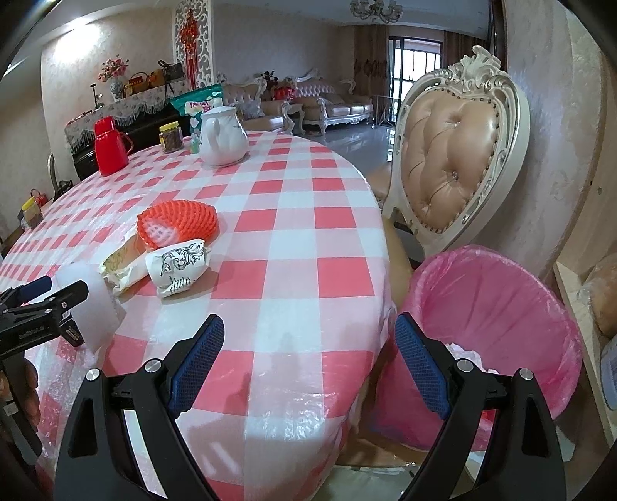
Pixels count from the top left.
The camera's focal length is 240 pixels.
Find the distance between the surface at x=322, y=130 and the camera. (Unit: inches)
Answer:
138.7 in
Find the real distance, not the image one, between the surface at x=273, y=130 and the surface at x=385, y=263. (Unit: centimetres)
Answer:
296.6 cm
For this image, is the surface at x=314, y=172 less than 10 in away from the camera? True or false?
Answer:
False
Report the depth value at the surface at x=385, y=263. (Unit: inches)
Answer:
10.5 in
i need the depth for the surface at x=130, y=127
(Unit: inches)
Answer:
67.2 in
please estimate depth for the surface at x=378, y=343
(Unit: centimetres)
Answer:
20.1 cm
